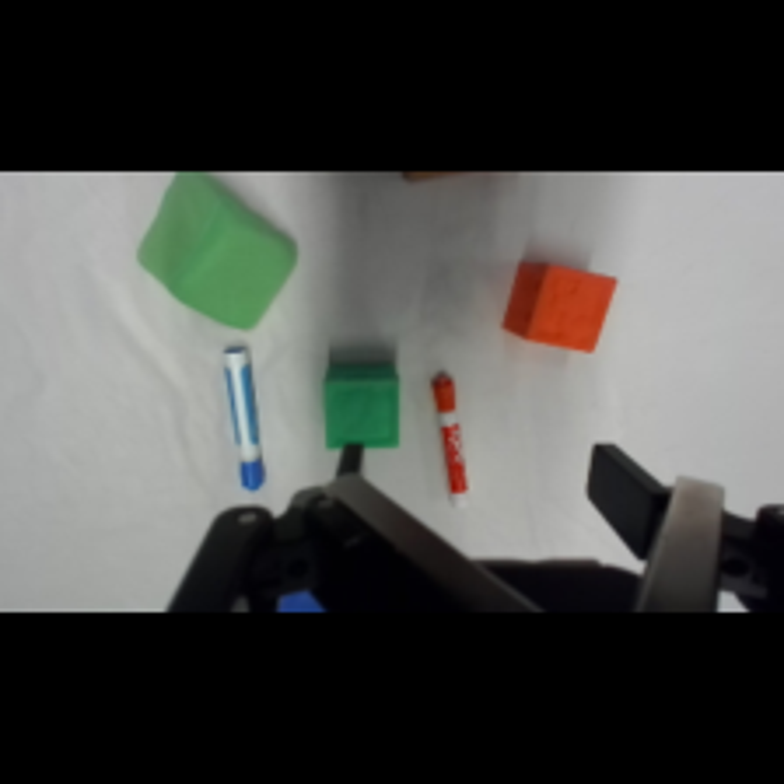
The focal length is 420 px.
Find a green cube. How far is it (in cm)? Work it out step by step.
Location: (222, 260)
Edges: (182, 301), (244, 208)
Apparent size = sqrt((244 - 182)^2 + (301 - 208)^2) = 112 px
Real size ≈ 7.6 cm
Depth = focal length * real size / apparent size = 420 * 7.6 / 112 = 28.5 cm
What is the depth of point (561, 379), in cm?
37.1
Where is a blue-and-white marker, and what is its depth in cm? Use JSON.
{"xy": [239, 362], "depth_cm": 33.2}
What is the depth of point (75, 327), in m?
0.327
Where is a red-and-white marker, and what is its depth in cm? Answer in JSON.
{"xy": [446, 390], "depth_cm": 35.3}
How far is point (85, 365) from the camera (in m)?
0.336
